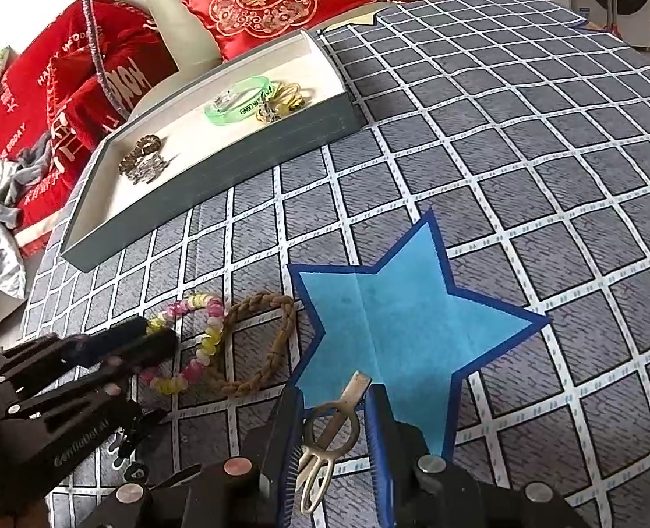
What distance separates the point at (62,284) from the camera (millimeters)? Leave out the unit.
320

What distance separates the point at (185,62) from the camera (millimeters)? Leave out the unit.
971

What distance separates the point at (184,406) from the camera (millimeters)? Leave out the unit.
178

What distance separates the point at (56,323) from the camera (millimeters)? Leave out the unit.
285

What distance separates the point at (400,124) from the camera (millimeters)? Leave out the unit.
244

What distance separates the point at (293,384) from the camera (millimeters)? Leave out the unit.
164

For this image, determine the depth of the point at (323,68). Use millimeters. Leave out the unit.
332

what's the real distance the point at (62,284) to the point at (293,384)
Use millimeters. Leave out the unit.
321

